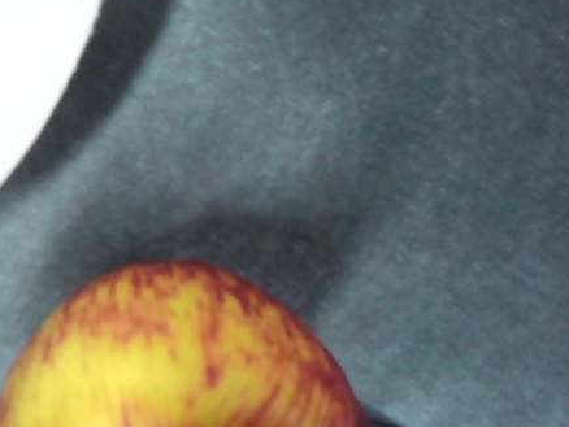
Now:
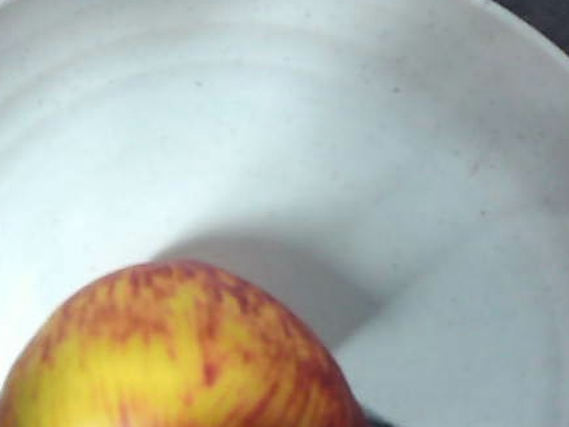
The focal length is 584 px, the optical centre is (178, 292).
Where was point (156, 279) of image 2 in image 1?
moved
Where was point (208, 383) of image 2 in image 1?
moved
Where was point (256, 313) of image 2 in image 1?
moved
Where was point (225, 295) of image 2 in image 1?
moved
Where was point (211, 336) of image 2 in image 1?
moved
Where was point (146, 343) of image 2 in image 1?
moved
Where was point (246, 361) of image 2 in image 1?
moved
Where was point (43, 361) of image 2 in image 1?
moved
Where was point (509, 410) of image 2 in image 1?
out of view
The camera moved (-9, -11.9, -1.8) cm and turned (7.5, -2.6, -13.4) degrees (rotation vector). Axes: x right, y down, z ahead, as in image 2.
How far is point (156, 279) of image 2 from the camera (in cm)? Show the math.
Match in image 1: it moved, so can't triangulate
Depth by eye ≈ 9.1 cm
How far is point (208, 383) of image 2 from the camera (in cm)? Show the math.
Match in image 1: it moved, so can't triangulate
Depth by eye ≈ 7.9 cm
